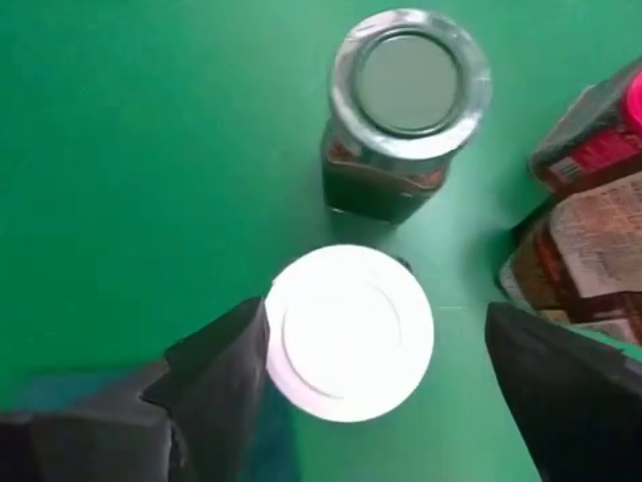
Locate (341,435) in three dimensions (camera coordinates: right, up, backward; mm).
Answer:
(10, -94, -207)

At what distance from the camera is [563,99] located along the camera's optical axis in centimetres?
22.2

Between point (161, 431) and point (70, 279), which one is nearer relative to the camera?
point (161, 431)

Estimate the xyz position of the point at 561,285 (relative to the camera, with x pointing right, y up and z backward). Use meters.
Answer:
(0.096, -0.018, -0.169)

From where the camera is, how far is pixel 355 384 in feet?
0.35

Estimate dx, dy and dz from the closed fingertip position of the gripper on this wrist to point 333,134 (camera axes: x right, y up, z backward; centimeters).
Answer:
(-1.1, 5.2, -2.6)

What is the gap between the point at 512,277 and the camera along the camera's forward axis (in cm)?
20.0

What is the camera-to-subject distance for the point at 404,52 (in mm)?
115

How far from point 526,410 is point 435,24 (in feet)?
0.32

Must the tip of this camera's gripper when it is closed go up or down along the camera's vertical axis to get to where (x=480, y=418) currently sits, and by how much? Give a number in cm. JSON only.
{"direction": "down", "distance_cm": 6.7}

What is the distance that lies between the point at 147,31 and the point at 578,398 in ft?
0.81

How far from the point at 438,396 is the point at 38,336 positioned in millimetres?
196

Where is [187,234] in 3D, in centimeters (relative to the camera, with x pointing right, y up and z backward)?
(-6.6, 0.3, -21.8)

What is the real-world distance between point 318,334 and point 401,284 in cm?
2.4

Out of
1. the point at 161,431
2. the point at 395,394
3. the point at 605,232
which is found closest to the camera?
the point at 161,431

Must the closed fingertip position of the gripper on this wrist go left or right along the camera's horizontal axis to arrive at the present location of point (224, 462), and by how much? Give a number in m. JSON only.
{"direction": "left", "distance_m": 0.033}

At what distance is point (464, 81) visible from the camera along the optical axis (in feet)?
0.37

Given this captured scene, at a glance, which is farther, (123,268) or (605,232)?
(123,268)

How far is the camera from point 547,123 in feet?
0.73

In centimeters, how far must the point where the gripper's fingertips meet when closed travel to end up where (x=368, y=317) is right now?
0.3

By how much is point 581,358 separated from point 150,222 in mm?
199

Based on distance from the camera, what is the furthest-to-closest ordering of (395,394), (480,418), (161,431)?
1. (480,418)
2. (395,394)
3. (161,431)

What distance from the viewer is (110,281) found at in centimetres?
21.7

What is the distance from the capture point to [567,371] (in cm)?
7.2

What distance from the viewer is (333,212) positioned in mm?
218

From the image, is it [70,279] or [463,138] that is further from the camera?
[70,279]

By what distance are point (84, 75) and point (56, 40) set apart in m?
0.02
